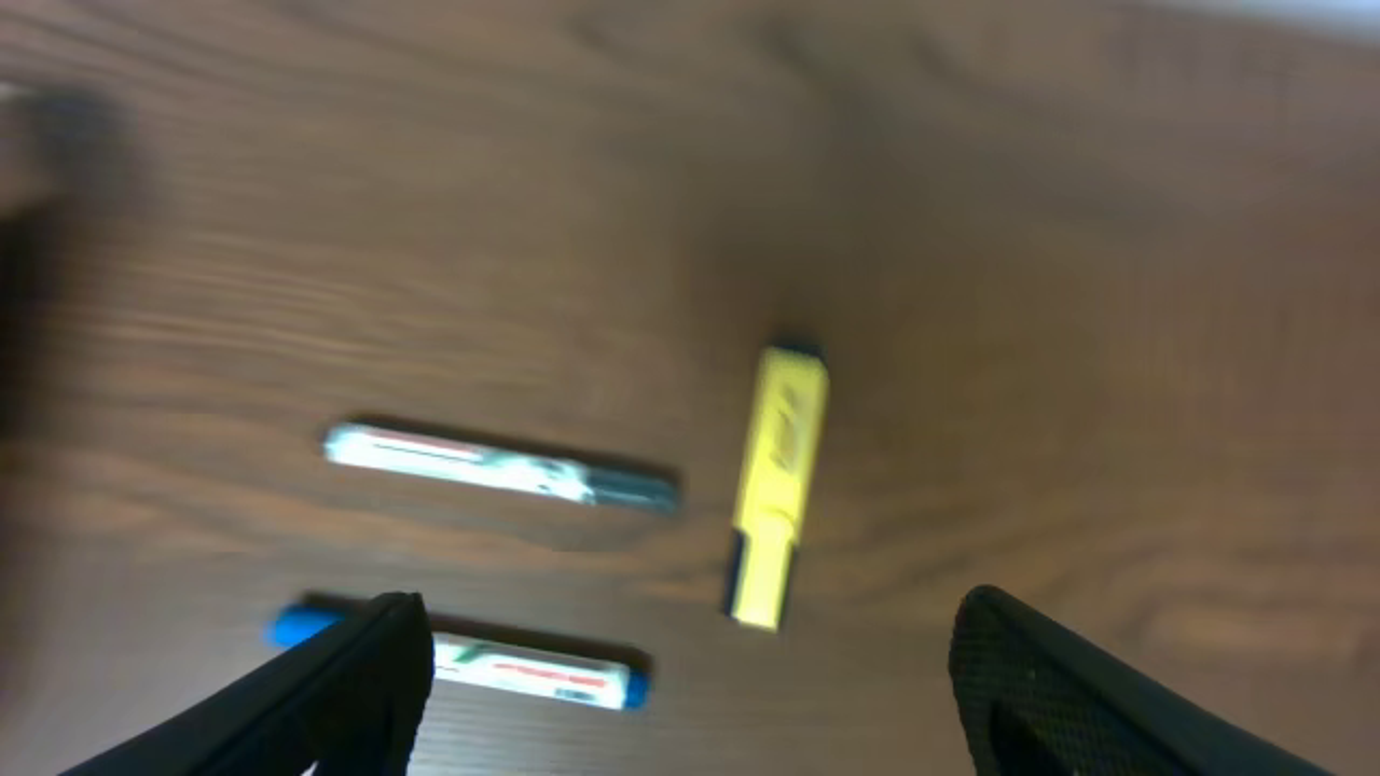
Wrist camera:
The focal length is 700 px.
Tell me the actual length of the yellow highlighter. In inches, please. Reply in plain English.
The real-world length of the yellow highlighter comes to approximately 4.5 in.

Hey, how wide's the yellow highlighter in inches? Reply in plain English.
The width of the yellow highlighter is 1.0 in.

